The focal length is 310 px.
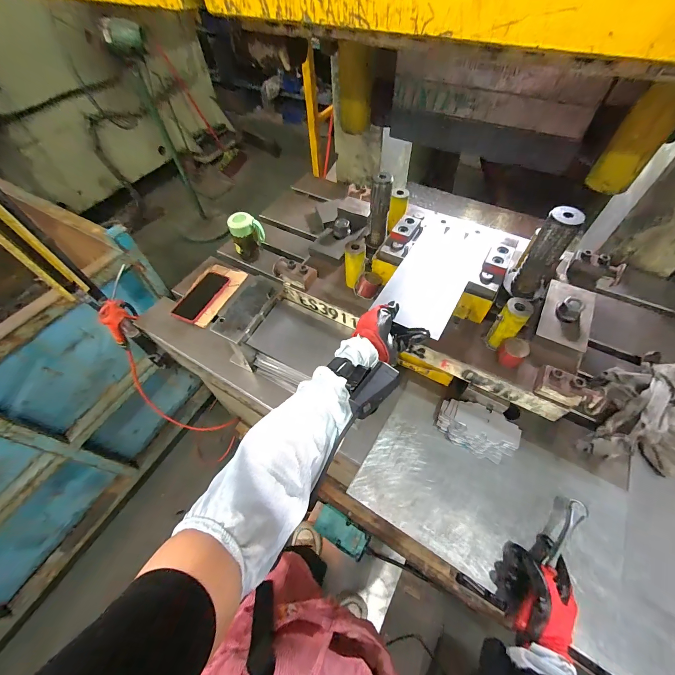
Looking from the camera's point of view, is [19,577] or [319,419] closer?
[319,419]

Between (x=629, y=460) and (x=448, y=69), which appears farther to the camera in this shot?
(x=629, y=460)

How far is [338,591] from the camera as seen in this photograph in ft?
3.725

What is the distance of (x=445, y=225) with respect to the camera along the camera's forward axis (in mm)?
631

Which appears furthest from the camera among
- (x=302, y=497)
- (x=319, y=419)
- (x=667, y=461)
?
(x=667, y=461)

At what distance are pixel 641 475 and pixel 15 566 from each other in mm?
1943

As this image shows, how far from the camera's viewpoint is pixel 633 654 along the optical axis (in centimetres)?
43.6

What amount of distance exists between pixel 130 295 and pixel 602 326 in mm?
1367

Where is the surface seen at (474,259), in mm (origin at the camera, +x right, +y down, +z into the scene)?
(250, -142, 566)

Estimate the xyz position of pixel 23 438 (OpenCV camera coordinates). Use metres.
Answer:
(-0.962, 0.309, 0.955)

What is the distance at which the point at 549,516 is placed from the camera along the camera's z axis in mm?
530

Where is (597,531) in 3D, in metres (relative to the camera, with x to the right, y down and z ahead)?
(0.432, 0.322, 0.518)

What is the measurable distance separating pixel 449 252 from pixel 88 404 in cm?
127.4

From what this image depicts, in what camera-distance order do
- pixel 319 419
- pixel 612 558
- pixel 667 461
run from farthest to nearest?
pixel 667 461 > pixel 612 558 > pixel 319 419

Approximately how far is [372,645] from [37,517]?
4.549ft

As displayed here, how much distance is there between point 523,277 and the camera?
0.560 m

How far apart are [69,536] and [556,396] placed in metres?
1.802

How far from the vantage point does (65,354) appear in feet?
3.154

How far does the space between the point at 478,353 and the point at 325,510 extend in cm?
93.7

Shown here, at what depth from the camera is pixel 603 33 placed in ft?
0.430

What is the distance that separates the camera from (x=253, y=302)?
25.27 inches

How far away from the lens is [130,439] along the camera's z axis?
1.374 meters
